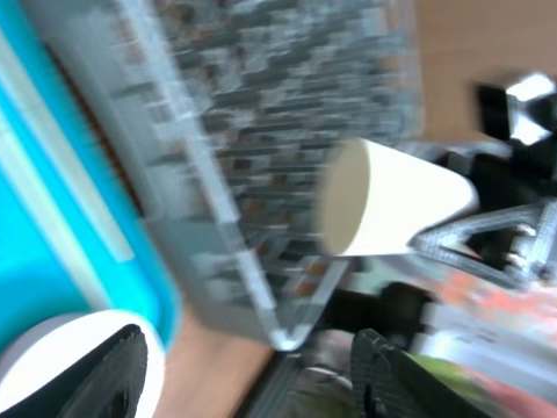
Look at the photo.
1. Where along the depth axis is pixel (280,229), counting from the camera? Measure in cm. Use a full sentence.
The distance between the lens and pixel (280,229) is 46 centimetres.
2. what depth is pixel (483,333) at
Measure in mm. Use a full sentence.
From the viewpoint of this photo, pixel (483,333) is 477 millimetres away.
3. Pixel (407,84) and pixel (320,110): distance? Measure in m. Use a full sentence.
Measured in 3D, the distance from pixel (407,84) to pixel (320,110) is 0.20 metres.
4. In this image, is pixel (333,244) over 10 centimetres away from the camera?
yes
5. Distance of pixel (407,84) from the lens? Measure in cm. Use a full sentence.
Pixel (407,84) sits 63 centimetres from the camera.
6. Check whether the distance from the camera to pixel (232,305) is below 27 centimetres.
no
